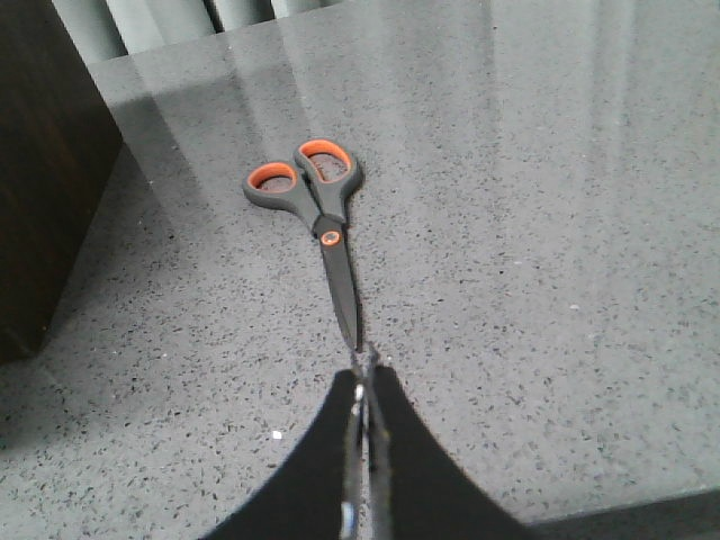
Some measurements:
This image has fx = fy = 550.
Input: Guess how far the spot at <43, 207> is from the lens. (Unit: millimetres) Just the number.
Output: 327
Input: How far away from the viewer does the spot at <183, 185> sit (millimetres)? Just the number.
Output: 408
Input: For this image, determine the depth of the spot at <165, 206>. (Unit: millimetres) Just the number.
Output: 390
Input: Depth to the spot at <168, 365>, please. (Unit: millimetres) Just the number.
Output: 273
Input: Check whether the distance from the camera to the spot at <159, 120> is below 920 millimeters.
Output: Yes
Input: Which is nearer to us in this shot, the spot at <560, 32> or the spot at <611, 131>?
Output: spot at <611, 131>
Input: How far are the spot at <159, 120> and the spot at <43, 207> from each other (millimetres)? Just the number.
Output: 206
